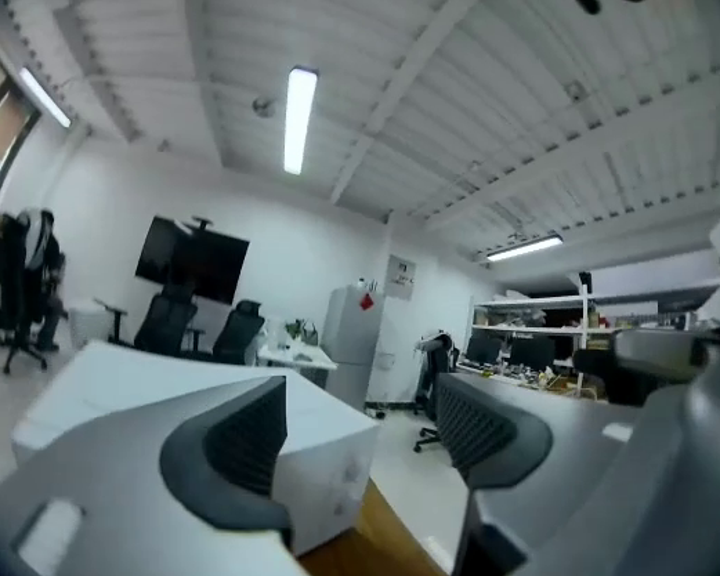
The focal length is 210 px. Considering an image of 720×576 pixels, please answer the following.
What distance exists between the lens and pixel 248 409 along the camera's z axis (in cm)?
5.8

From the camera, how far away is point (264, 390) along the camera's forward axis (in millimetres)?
69

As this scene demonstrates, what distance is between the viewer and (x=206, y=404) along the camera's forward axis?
0.051 metres

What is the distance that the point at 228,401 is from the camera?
0.055 m

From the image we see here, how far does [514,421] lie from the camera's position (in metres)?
0.047

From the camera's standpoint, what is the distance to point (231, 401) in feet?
0.184

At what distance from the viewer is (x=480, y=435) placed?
0.193 ft
